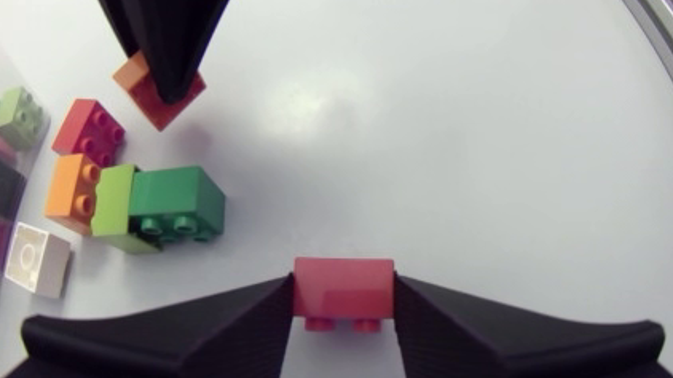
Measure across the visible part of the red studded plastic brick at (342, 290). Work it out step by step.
True size ~ 1.8 cm
Edges: (342, 319), (344, 258)
Size in pixels = sqrt((344 - 342)**2 + (319 - 258)**2) = 61 px
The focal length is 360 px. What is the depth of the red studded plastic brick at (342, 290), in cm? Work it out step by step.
Depth = focal length * true size / size in pixels = 360 * 1.8 / 61 = 10.6 cm
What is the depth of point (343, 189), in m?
0.161
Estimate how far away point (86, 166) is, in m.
0.140
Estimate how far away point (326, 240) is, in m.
0.152
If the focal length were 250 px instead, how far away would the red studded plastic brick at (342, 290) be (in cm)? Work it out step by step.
Depth = focal length * true size / size in pixels = 250 * 1.8 / 61 = 7.4 cm
